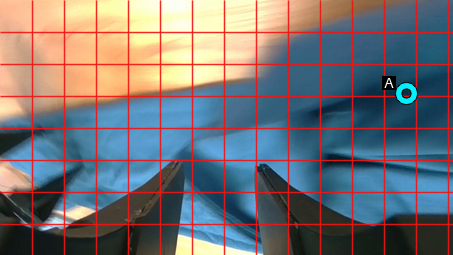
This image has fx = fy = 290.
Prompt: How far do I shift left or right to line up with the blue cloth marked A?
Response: I'd say 0.105 m right.

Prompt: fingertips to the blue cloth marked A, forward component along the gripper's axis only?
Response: I'd say 0.036 m.

